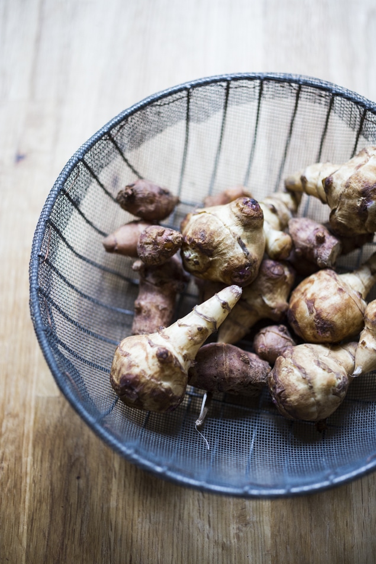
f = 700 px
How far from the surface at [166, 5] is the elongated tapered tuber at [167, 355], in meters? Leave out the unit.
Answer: 0.282
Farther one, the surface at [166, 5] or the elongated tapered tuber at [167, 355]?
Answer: surface at [166, 5]
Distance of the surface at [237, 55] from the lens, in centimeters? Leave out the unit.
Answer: 50.8
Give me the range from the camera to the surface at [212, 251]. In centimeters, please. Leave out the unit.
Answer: 40.6
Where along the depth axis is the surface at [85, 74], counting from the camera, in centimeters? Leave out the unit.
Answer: 50.9
